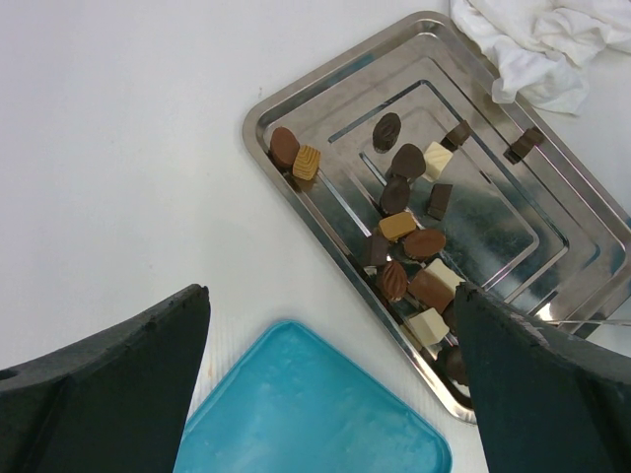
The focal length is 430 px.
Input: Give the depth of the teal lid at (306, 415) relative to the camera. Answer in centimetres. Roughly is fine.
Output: roughly 34 cm
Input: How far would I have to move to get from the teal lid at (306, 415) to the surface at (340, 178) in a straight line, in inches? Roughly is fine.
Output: roughly 8 in
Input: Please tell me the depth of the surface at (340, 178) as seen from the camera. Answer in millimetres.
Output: roughly 396 mm
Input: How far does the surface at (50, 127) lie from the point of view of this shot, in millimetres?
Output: roughly 395 mm
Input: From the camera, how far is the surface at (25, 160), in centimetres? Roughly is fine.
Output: roughly 39 cm
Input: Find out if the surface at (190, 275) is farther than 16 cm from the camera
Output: yes
